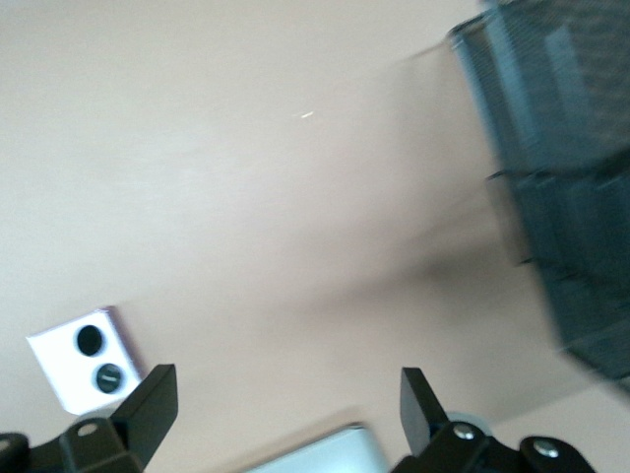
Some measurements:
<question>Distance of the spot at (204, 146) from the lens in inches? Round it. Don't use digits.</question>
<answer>fourteen inches</answer>
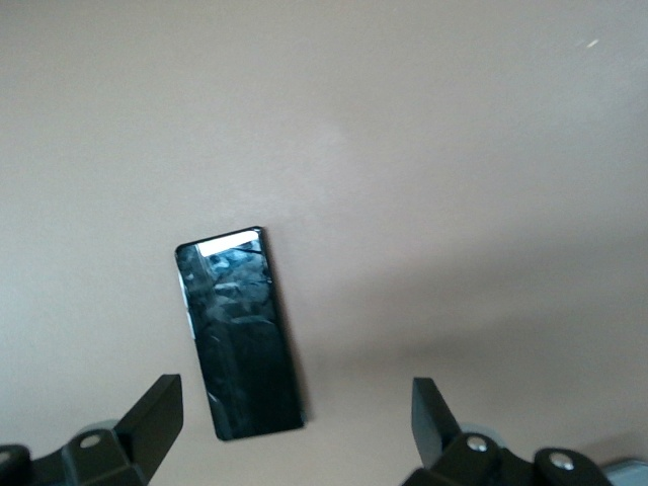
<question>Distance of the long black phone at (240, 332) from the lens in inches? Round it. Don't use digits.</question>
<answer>twelve inches</answer>
